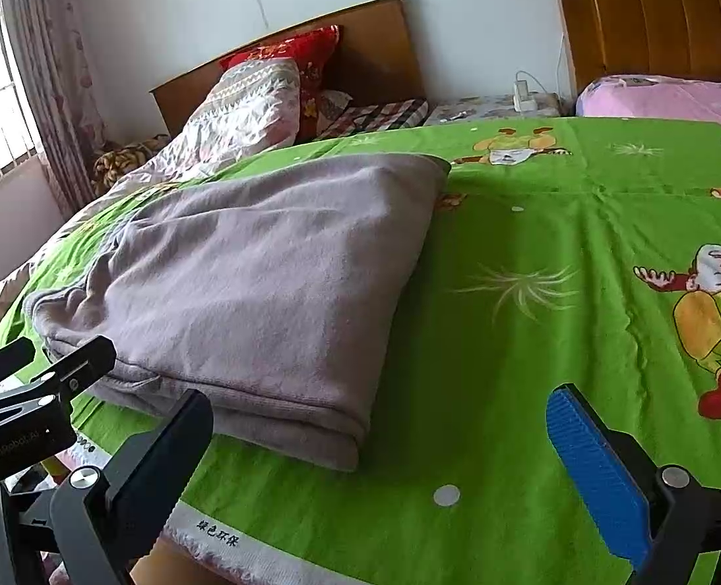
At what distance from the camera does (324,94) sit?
158.6 centimetres

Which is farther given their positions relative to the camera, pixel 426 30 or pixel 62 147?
pixel 62 147

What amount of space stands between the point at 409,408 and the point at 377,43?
1.711 m

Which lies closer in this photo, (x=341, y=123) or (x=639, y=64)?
(x=639, y=64)

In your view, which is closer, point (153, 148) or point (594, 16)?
point (594, 16)

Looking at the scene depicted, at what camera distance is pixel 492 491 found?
0.457 feet

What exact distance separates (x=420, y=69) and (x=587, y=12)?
760mm

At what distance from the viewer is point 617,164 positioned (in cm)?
33.2

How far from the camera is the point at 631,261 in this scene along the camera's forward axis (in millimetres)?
218

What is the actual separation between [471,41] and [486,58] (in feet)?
0.317

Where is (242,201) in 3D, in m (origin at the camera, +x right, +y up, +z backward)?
(-0.097, 0.073, -0.315)

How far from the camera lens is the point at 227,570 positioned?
13.5cm

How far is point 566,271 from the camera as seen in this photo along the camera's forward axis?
23.0 centimetres

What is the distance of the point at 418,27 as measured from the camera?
4.660 feet

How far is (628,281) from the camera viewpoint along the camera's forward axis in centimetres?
20.6

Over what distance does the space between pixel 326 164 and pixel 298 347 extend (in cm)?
19.1

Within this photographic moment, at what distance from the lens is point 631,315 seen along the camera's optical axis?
18.5cm

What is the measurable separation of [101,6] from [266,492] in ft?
9.341

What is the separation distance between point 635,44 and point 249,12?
1.707 m

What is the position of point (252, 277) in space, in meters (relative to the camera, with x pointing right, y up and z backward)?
(-0.061, 0.008, -0.223)

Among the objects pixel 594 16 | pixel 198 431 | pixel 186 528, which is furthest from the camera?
pixel 594 16

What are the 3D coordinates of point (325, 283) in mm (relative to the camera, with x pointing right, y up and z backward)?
(-17, 4, -201)

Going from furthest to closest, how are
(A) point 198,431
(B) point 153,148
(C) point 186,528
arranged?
(B) point 153,148 → (C) point 186,528 → (A) point 198,431
